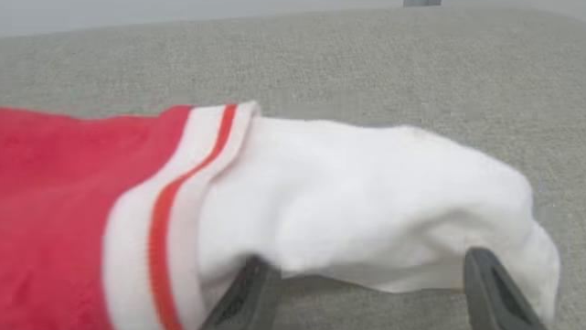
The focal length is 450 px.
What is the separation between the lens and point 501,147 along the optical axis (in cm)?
21.3

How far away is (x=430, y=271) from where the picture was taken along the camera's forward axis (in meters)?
0.136

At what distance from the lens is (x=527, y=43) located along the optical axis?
300 mm

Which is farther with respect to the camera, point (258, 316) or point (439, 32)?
point (439, 32)

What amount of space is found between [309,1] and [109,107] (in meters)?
0.285

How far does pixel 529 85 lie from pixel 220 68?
7.32 inches

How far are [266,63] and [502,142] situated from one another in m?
0.146

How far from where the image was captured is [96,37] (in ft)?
1.085

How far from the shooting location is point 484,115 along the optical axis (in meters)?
0.233

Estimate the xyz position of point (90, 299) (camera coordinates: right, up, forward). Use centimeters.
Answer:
(-4.6, -3.1, 11.0)

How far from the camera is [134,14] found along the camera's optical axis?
1.514 feet

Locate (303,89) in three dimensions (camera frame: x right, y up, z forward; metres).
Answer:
(0.007, 0.042, 0.258)

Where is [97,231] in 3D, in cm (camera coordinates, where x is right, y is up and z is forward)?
(-4.6, -1.6, 11.6)

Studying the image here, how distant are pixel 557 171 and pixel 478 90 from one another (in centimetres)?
7.3

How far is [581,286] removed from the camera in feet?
0.503

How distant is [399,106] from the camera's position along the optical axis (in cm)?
24.0

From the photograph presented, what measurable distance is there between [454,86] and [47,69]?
0.798 feet

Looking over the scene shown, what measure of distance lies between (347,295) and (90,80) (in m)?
0.204

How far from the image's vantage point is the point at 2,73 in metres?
0.295
